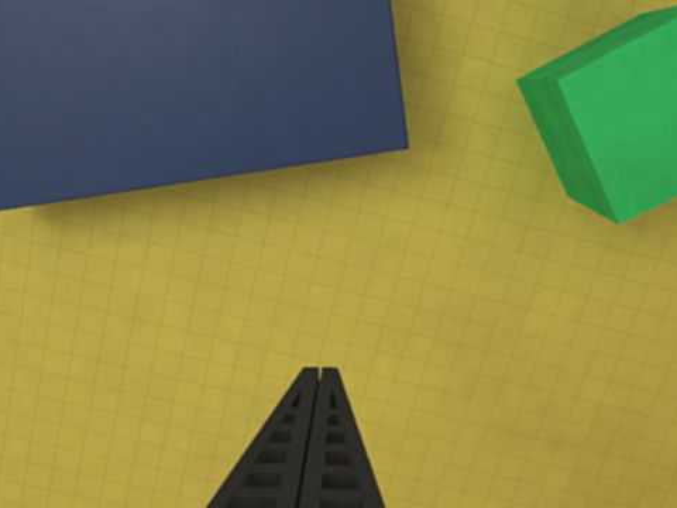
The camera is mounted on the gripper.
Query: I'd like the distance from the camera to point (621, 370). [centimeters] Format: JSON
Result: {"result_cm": 29.7}
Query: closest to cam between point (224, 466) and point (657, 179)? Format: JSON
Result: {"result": "point (657, 179)"}
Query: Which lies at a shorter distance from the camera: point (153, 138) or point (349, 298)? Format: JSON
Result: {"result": "point (153, 138)"}
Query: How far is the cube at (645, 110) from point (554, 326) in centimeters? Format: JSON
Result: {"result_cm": 11.2}
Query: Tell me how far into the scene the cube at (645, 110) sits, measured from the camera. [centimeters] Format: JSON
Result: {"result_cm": 21.3}
